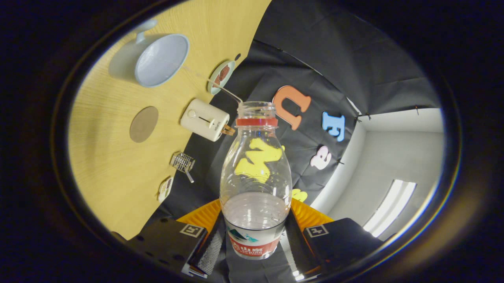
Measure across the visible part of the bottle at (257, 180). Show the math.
Physical size ≈ 5.5 cm
Endpoints: (220, 180), (291, 180)
Size in pixels = 291 - 220 = 71 px
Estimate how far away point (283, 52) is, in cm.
76.7
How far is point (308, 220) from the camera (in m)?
0.08
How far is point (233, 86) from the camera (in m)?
0.75
